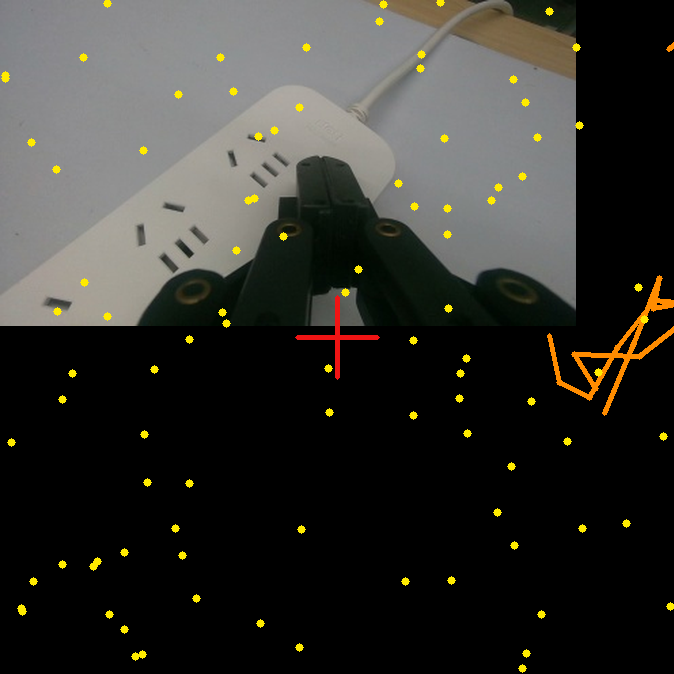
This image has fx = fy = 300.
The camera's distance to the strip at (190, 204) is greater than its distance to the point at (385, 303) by 0.050 m.
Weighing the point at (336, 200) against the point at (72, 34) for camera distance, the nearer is the point at (336, 200).
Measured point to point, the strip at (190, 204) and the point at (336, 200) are 0.061 m apart.
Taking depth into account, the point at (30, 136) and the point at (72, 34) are 0.083 m apart.
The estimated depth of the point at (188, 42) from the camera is 0.200 m.
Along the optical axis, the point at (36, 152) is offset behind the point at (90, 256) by 0.049 m.
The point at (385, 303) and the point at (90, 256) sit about 0.095 m from each other.
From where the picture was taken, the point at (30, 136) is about 0.152 m away.
